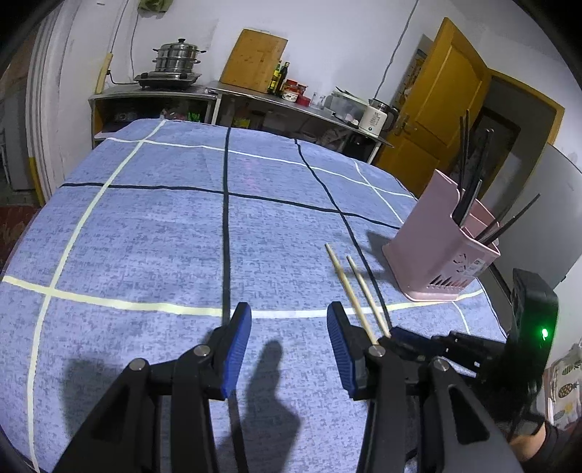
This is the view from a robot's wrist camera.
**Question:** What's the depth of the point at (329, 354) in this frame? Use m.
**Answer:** roughly 0.166 m

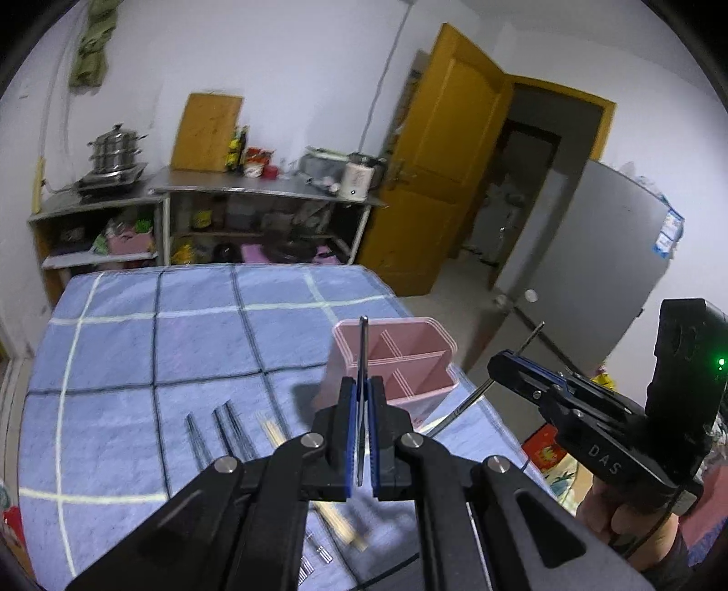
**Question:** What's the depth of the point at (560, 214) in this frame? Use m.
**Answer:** roughly 2.177 m

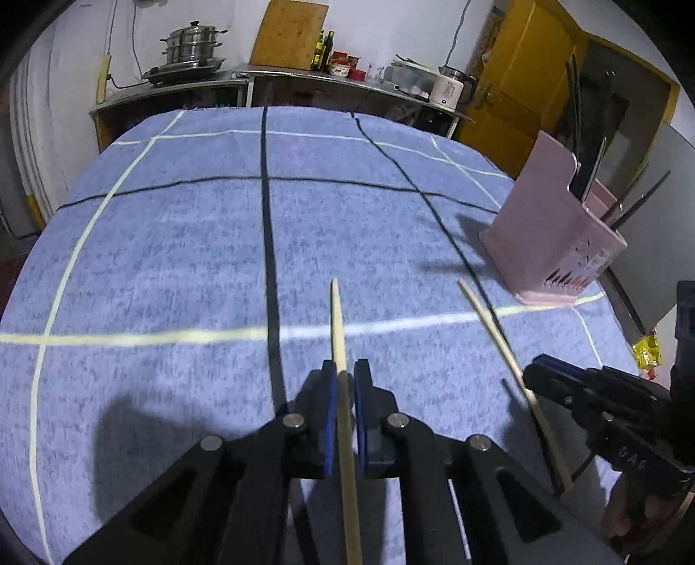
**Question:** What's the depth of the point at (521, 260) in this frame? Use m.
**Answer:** roughly 0.206 m

